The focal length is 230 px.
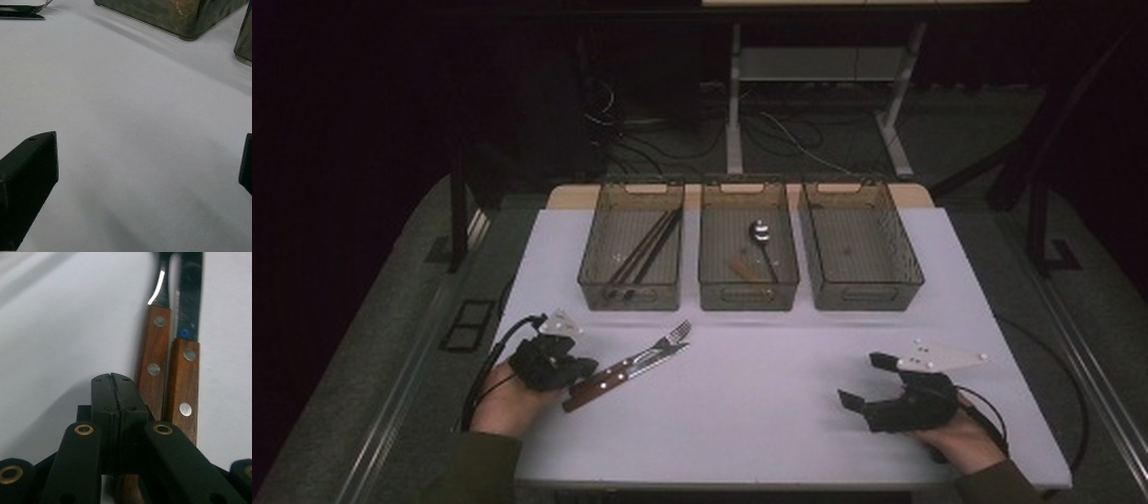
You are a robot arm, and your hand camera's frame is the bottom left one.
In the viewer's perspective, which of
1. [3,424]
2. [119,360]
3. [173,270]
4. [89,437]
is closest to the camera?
[89,437]

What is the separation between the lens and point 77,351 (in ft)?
0.394

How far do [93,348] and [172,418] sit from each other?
0.174 ft

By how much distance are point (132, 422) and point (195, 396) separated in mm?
52

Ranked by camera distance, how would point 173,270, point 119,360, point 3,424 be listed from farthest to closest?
point 173,270, point 119,360, point 3,424

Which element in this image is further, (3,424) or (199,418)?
(199,418)

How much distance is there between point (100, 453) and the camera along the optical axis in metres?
0.061

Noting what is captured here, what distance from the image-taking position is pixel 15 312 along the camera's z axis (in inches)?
4.68

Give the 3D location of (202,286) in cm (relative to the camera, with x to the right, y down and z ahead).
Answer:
(4.5, -5.6, 14.7)

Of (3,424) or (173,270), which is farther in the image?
(173,270)

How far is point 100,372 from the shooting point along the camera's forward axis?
0.120 metres

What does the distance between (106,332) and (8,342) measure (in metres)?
0.053

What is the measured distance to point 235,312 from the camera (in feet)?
0.482

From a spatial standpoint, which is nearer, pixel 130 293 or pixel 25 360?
pixel 25 360

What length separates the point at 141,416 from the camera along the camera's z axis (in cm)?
7.7

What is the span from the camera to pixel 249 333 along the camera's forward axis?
5.69 inches

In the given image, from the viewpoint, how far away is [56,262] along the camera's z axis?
133 millimetres

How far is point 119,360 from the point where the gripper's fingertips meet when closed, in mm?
20

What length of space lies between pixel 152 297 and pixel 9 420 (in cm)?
10.5

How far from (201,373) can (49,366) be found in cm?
8.1

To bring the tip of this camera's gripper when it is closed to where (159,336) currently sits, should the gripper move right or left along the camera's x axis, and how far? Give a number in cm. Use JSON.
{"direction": "right", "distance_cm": 2.6}

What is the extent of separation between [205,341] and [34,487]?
4.64 inches

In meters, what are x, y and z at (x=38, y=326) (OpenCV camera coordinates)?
(-0.048, -0.029, 0.120)

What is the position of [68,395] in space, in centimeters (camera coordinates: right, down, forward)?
(-2.9, 0.9, 11.3)

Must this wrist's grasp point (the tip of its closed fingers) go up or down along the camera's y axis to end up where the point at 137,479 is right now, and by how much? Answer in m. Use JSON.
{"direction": "down", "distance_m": 0.029}

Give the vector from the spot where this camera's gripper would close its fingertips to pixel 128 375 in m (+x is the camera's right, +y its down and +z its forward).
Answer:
(0.010, -0.009, 0.009)

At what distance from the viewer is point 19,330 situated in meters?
0.117
